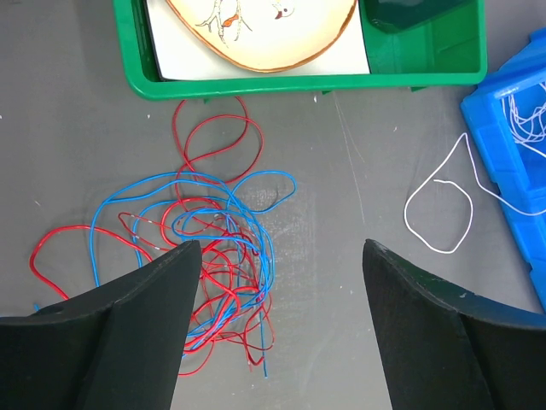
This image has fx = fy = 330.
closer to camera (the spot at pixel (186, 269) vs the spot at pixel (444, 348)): spot at pixel (444, 348)
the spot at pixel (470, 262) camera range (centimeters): 46.8
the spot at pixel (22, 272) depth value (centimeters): 26.0
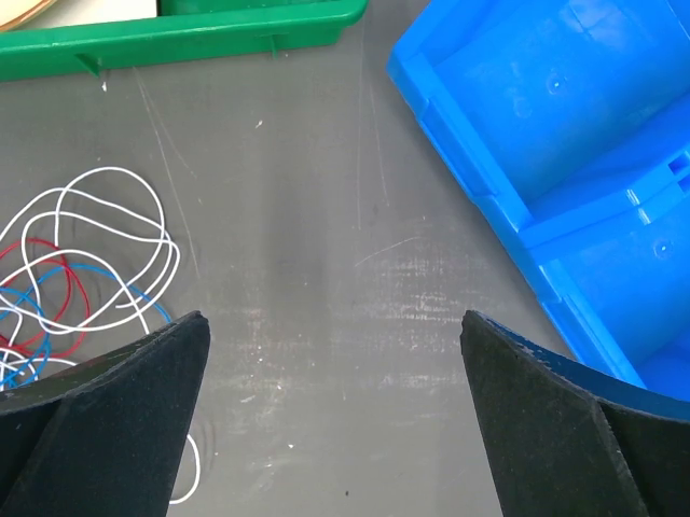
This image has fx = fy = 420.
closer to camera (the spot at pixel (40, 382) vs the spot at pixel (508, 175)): spot at pixel (40, 382)
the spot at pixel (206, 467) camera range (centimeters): 31.0
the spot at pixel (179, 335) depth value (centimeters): 12.1
